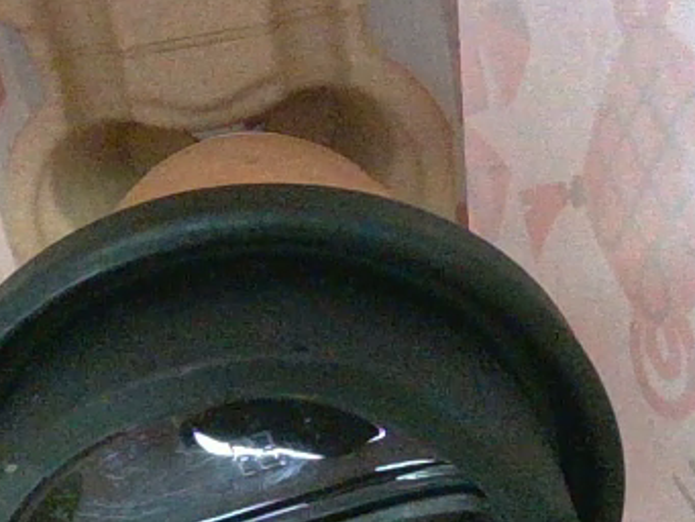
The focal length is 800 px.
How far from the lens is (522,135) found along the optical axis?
0.16 m

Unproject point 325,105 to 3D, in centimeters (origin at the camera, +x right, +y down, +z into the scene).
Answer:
(-0.6, -3.7, 19.4)

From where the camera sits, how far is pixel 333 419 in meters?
0.07

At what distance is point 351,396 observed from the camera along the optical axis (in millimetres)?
71

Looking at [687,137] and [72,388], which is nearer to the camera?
[72,388]

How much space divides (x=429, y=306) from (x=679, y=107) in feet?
0.15

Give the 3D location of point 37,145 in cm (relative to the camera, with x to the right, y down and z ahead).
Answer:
(-7.2, -2.7, 18.1)

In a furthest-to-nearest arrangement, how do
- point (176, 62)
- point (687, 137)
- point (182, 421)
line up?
point (176, 62)
point (687, 137)
point (182, 421)

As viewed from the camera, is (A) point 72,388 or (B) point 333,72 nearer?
(A) point 72,388

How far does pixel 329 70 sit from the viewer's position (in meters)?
0.18

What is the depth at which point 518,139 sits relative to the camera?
0.518 feet

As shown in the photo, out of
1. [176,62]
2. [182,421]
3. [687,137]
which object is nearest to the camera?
[182,421]

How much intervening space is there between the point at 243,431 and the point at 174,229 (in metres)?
0.02

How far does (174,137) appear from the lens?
192mm

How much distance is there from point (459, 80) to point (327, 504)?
0.17 meters

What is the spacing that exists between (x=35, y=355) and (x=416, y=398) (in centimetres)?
3.9

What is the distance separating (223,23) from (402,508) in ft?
0.42

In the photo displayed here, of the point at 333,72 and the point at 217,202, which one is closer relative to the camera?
the point at 217,202

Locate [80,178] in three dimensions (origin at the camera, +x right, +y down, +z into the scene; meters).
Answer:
(-0.066, -0.020, 0.192)

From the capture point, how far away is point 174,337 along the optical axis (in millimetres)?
71

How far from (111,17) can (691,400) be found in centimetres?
13.5

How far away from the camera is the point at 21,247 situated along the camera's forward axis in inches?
7.33

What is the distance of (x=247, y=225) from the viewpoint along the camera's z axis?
0.08m
